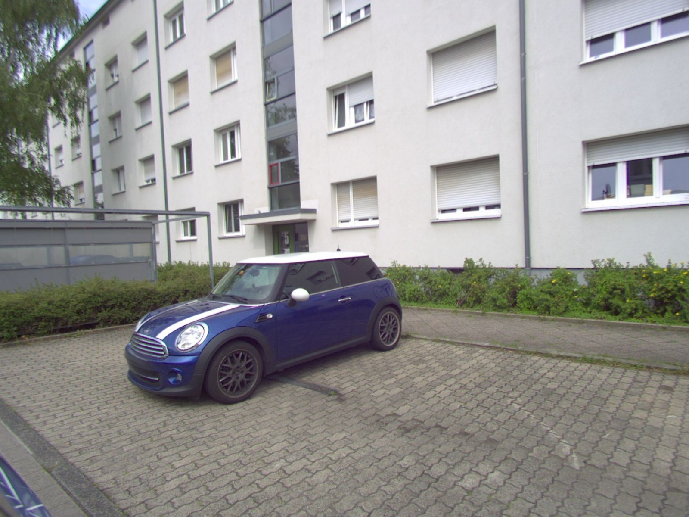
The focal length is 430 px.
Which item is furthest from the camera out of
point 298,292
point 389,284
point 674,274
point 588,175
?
point 588,175

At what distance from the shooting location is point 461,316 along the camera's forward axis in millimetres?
7929

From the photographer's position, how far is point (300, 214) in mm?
12842

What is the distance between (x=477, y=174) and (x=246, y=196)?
28.2 ft

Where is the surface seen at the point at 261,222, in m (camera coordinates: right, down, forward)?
(-2.71, -1.13, 13.97)

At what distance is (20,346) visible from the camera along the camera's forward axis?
7.05 metres

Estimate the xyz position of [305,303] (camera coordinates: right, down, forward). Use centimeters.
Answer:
(-45, 51, 491)

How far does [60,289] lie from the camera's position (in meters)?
8.95

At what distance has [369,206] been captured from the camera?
12287 millimetres

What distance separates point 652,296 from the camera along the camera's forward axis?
708 centimetres

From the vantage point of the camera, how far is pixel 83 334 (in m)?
8.00

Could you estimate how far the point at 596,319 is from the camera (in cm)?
685

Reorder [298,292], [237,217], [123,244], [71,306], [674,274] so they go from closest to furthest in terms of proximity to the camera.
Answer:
1. [298,292]
2. [674,274]
3. [71,306]
4. [123,244]
5. [237,217]

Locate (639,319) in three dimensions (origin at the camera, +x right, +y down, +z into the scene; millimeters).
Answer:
(4499, 903, 6600)

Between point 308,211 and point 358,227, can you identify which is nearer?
point 358,227

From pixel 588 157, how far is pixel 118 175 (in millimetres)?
23148

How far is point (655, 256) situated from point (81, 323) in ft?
34.0

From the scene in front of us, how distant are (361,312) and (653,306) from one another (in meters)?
4.88

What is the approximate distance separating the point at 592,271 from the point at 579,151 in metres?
2.33

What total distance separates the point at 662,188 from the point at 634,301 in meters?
2.50

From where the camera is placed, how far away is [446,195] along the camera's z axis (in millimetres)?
10729

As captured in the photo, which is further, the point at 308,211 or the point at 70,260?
the point at 308,211

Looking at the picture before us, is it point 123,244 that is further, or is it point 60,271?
point 123,244
